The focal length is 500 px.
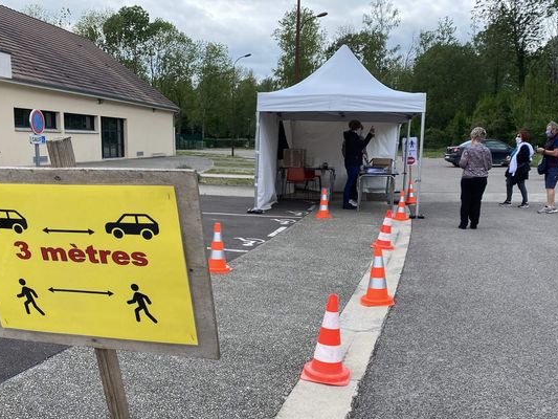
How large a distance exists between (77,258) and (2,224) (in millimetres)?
338

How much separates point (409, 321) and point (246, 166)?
23.1m

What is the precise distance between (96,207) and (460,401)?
8.03ft

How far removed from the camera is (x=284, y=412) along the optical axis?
288 cm

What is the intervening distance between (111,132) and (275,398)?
2696 cm

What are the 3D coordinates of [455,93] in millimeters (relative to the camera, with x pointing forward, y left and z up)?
(58411, -20592, 13478)

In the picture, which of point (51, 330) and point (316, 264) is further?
point (316, 264)

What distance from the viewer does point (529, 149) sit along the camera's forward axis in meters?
11.5

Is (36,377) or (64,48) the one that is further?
(64,48)

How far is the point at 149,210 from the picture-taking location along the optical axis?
1.78 meters

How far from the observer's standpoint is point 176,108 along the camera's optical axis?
1384 inches

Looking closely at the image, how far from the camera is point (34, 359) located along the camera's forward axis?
3486 mm

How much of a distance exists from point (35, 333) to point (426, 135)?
190 feet

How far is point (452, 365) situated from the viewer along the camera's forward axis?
3538 millimetres

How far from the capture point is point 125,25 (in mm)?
54535

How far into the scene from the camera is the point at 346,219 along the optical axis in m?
10.3

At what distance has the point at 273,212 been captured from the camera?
1143 centimetres

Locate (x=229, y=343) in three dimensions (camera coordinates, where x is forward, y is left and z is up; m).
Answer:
(3.85, 0.38, -1.04)

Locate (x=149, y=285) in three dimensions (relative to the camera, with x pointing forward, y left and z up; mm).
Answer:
(1866, 491, -287)

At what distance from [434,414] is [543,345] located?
1535 millimetres

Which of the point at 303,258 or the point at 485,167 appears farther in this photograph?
the point at 485,167

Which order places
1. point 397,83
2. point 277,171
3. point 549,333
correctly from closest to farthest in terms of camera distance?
point 549,333 < point 277,171 < point 397,83

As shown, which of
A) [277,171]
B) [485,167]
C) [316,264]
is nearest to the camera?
[316,264]
